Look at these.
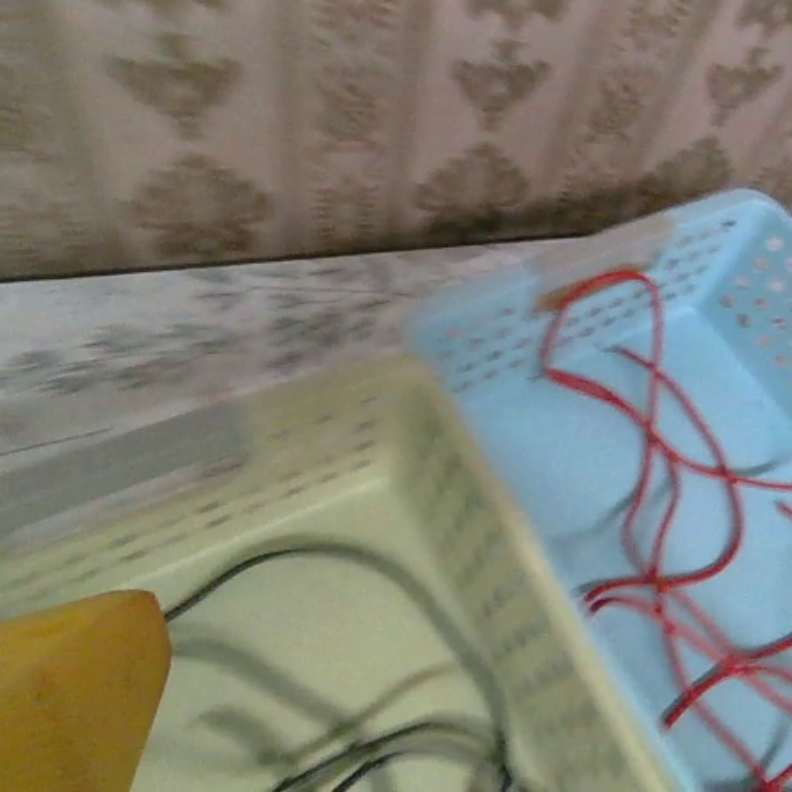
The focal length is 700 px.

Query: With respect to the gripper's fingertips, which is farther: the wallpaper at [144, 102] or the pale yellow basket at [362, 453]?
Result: wallpaper
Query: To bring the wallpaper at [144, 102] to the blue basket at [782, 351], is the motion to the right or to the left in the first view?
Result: right
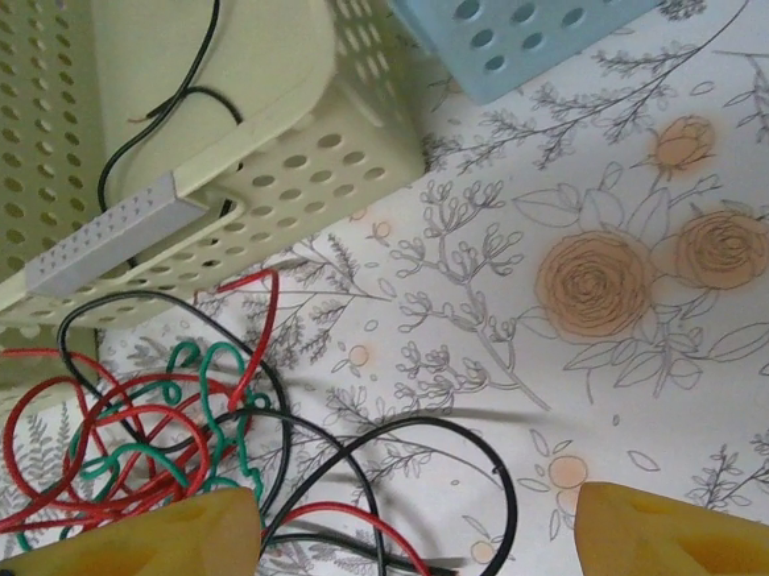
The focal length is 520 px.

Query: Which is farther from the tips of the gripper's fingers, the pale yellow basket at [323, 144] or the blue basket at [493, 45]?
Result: blue basket
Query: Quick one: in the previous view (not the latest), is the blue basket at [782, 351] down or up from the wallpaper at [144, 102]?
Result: down
